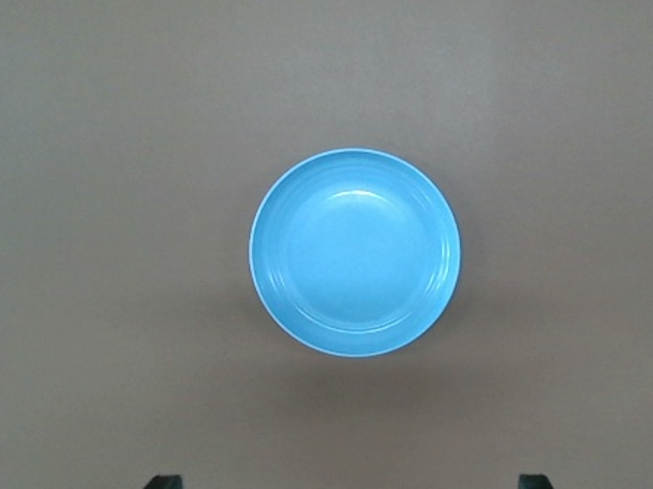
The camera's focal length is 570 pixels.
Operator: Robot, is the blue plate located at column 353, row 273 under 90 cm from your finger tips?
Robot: Yes
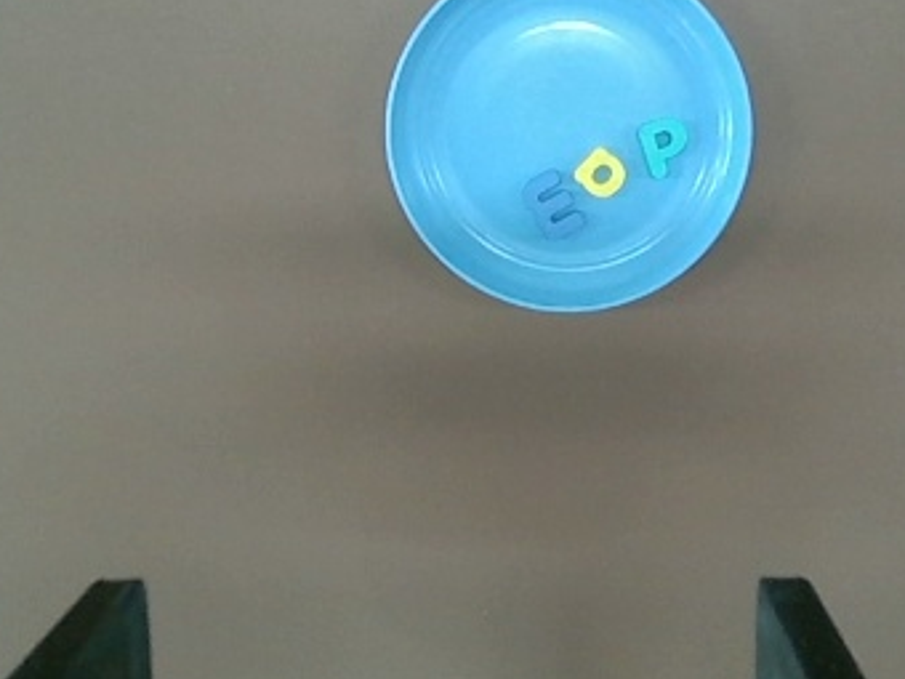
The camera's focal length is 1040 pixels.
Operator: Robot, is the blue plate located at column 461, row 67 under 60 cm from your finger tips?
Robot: Yes
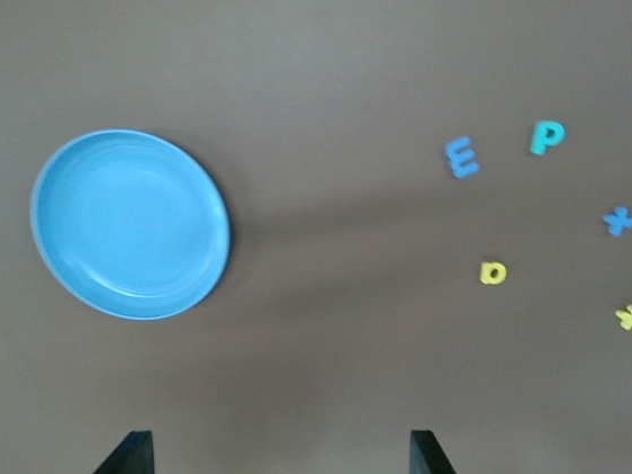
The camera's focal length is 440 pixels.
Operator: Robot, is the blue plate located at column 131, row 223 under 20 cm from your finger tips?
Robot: No
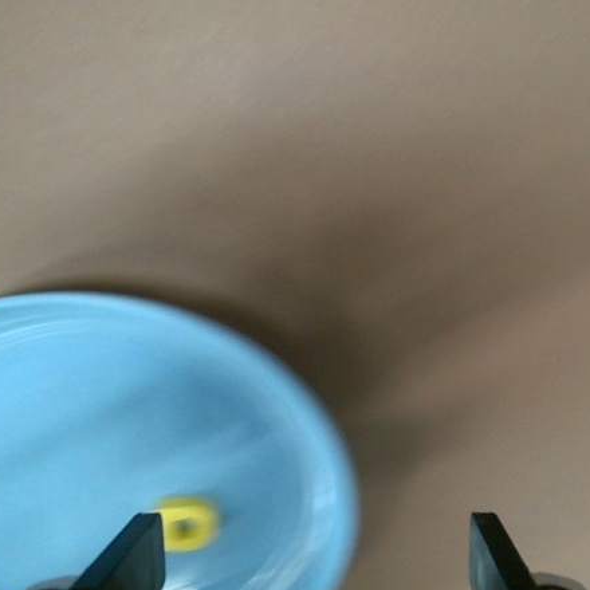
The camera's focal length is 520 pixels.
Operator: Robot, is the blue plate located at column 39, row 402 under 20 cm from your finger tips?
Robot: Yes
